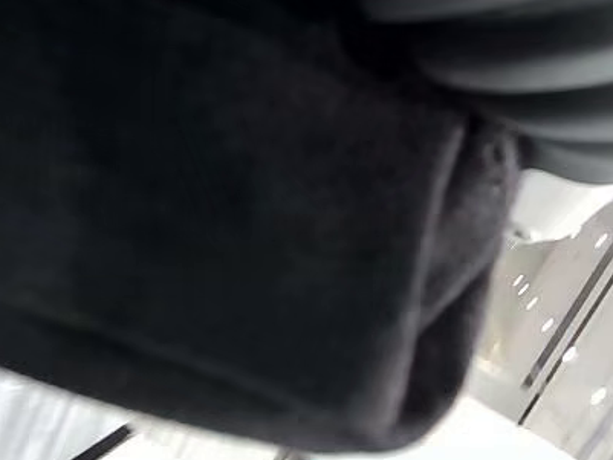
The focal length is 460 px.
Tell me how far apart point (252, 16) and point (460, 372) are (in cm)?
7.1

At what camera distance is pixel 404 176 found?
0.074 meters

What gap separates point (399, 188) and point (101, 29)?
5.4cm

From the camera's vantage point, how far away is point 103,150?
0.069 meters

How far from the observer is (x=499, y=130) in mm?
81

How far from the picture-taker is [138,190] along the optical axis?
70mm

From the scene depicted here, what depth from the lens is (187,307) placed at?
6.9 centimetres

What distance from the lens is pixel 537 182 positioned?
110 millimetres

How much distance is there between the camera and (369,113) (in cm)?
7.4

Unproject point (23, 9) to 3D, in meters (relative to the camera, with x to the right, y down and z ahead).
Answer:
(-0.047, -0.037, 0.073)

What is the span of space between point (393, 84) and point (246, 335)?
0.046 metres

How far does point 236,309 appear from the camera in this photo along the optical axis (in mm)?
69

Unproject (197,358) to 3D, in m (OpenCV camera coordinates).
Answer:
(-0.016, 0.019, 0.069)

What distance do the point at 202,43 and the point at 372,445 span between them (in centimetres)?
6.9

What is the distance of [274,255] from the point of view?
0.234ft

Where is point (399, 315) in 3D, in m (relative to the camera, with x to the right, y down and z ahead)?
(0.014, 0.013, 0.073)

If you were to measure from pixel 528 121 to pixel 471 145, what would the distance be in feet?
0.033

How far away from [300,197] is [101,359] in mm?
39
